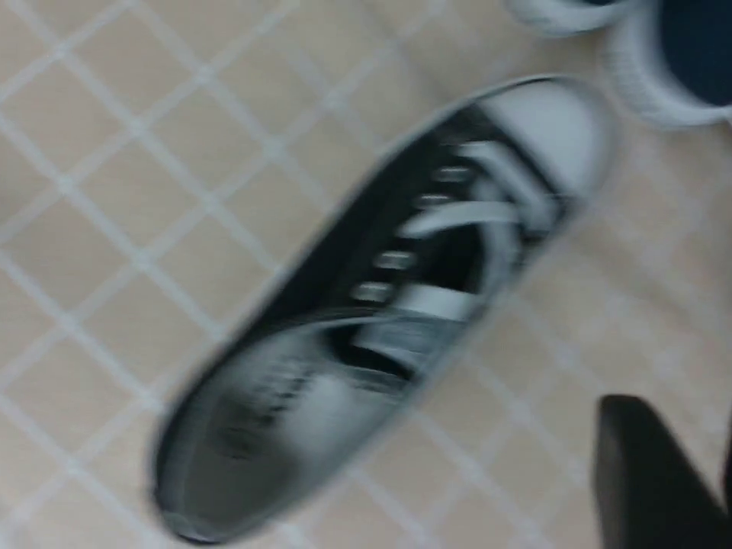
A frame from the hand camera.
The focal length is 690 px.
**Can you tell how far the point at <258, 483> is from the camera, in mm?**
286 millimetres

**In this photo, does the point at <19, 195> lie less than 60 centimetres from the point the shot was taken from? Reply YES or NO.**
YES

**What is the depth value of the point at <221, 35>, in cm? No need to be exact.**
36 centimetres

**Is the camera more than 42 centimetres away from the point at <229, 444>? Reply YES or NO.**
NO

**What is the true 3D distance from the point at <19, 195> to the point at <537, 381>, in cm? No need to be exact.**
27 centimetres

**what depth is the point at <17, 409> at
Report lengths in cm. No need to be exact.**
31 centimetres

